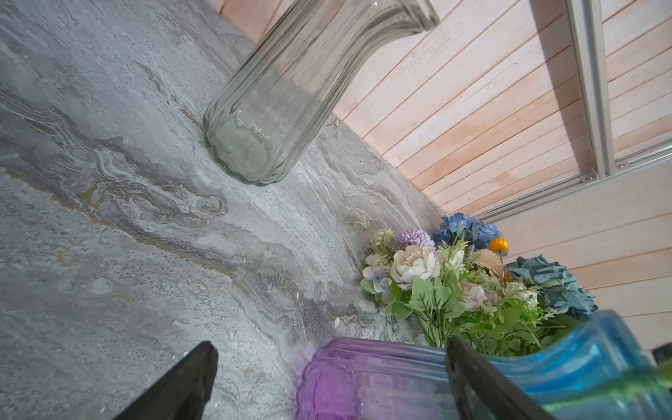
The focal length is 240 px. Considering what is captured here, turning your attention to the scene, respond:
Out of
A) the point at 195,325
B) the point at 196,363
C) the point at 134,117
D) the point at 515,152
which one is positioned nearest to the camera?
the point at 196,363

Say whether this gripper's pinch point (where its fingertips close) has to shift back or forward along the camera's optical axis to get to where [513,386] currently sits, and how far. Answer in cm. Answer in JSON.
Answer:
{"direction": "back", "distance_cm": 2.6}

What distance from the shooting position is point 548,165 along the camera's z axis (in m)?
0.633

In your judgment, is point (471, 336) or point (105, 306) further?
point (471, 336)

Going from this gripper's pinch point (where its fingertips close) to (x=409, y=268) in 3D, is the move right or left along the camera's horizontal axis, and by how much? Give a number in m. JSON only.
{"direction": "right", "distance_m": 0.093}

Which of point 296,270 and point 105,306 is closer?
point 105,306

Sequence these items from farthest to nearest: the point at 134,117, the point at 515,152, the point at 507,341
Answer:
1. the point at 515,152
2. the point at 507,341
3. the point at 134,117

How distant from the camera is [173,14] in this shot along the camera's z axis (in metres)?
0.284

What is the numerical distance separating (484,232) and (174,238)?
584mm

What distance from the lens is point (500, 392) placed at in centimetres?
6.7

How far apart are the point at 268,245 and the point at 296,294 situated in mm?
58

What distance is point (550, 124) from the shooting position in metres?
0.536

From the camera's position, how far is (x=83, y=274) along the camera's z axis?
0.151 m

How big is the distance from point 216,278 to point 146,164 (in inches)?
4.28

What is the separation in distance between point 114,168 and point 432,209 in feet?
2.141

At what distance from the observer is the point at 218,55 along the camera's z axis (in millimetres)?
311

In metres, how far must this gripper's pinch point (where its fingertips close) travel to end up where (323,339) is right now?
0.176

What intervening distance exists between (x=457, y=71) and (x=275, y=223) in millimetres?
443

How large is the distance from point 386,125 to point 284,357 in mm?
476

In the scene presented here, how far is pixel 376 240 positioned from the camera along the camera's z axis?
335 millimetres

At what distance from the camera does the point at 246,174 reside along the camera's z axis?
24.7 cm

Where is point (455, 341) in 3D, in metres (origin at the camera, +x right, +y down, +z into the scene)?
(0.048, 0.046, 0.091)

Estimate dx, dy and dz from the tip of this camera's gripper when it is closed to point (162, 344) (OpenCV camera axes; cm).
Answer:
(-11.7, 3.4, 6.8)

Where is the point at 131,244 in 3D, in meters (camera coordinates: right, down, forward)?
(-0.146, 0.020, 0.173)

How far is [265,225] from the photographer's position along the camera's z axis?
0.847 feet

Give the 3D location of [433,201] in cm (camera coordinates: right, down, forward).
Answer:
(32.8, -4.0, 74.6)
